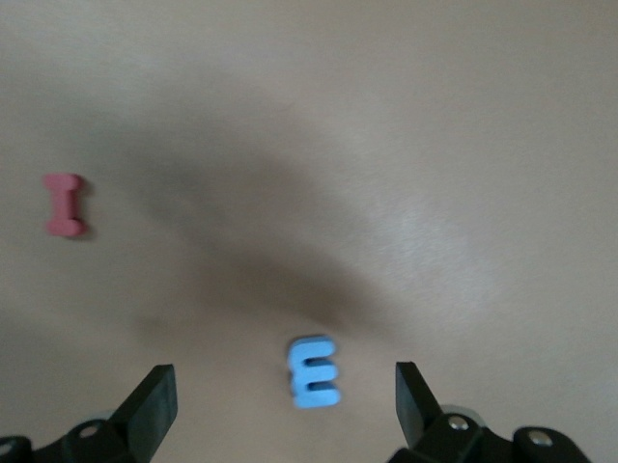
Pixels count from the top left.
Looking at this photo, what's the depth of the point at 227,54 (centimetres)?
Estimated at 18.9 cm.
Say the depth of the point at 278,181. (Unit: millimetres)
Estimated at 195 mm.
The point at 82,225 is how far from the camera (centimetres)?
About 19.8 cm from the camera.
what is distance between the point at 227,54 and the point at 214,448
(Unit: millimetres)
About 214 mm.
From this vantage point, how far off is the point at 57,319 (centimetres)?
Roughly 20.3 cm.
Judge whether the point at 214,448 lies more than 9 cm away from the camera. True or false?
true
